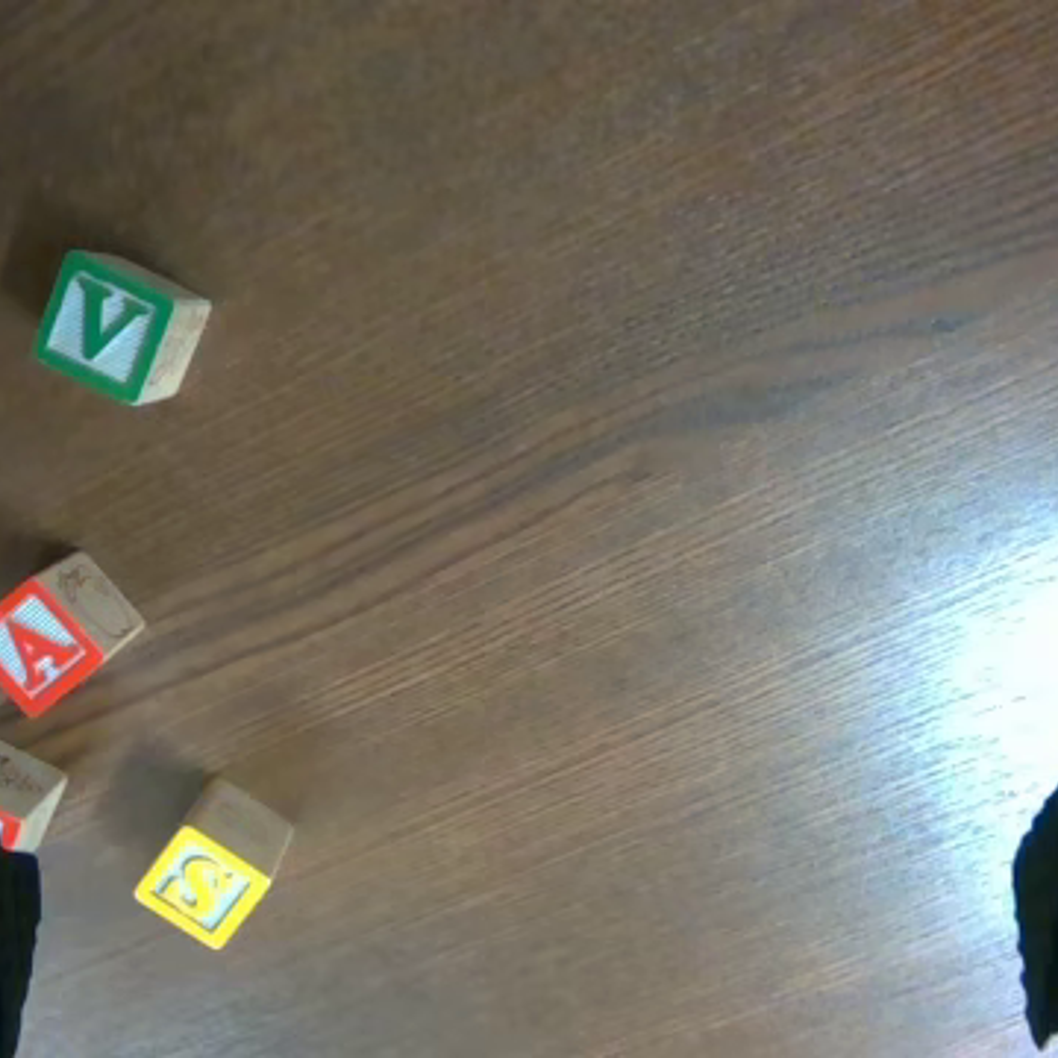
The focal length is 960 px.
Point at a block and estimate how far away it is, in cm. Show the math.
Position in the image: (121, 324)
Endpoints: (51, 302), (190, 358)
Size in pixels = sqrt((190 - 51)^2 + (358 - 302)^2) = 150 px
Real size: about 3.7 cm
Depth = focal length * real size / size in pixels = 960 * 3.7 / 150 = 23.7 cm
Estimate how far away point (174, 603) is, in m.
0.288
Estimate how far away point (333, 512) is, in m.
0.279
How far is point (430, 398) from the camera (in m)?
0.271
